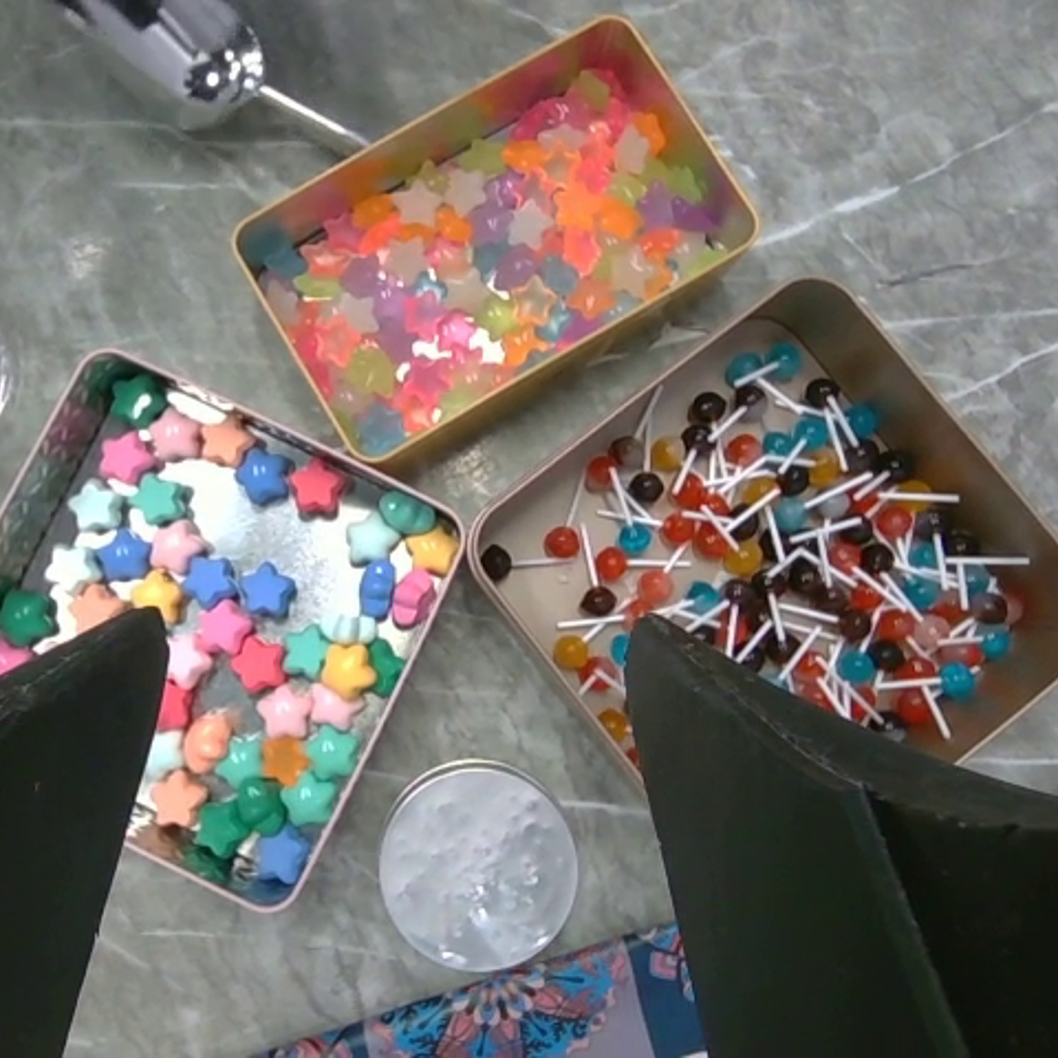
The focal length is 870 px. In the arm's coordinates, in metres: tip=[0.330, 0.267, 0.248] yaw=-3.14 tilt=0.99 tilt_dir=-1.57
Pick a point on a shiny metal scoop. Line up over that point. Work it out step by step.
Shiny metal scoop: pixel (190, 56)
Going straight down, the gripper lands at: (414, 627)
Error right in the image ≈ -0.096 m
Error up in the image ≈ 0.238 m
Image right, in the arm's axes = (cos(yaw), sin(yaw)) = (cos(-3.14), sin(-3.14)) = (-1.000, -0.002)
Image up, in the arm's axes = (-sin(yaw), cos(yaw)) = (0.002, -1.000)
Move = error right * image right + error up * image up = -0.096 * (-1.000, -0.002) + 0.238 * (0.002, -1.000) = (0.096, -0.238) m
New position = tip + move = (0.330, 0.267) + (0.096, -0.238) = (0.426, 0.029) m
Distance to move = sqrt(0.096^2 + (-0.238)^2) = 0.257 m
Lined up already (within 0.02 m)? 0.257 >= 0.02, so no
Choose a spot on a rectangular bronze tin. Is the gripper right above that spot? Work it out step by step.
Rectangular bronze tin: pixel (611, 45)
Going straight down, the gripper lands at: (414, 627)
Error right in the image ≈ 0.083 m
Error up in the image ≈ 0.247 m
Image right, in the arm's axes = (cos(yaw), sin(yaw)) = (cos(-3.14), sin(-3.14)) = (-1.000, -0.002)
Image up, in the arm's axes = (-sin(yaw), cos(yaw)) = (0.002, -1.000)
Move = error right * image right + error up * image up = 0.083 * (-1.000, -0.002) + 0.247 * (0.002, -1.000) = (-0.083, -0.247) m
New position = tip + move = (0.330, 0.267) + (-0.083, -0.247) = (0.247, 0.020) m
Distance to move = sqrt((-0.083)^2 + (-0.247)^2) = 0.261 m
Lined up (within 0.02 m)? 0.261 >= 0.02, so no
